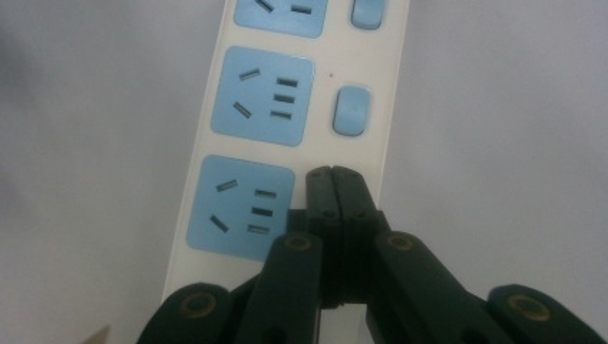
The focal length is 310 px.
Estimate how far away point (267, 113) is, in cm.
11.4
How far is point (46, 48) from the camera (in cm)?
14.6
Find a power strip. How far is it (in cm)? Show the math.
Pixel: (296, 112)
Edges: (198, 131), (382, 167)
Size in the image = sqrt((382 - 198)**2 + (167 - 131)**2) = 187 px
Actual size ~ 6.8 cm
Distance from the camera = focal length * actual size / size in the image = 310 * 6.8 / 187 = 11.3 cm
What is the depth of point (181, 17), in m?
0.15
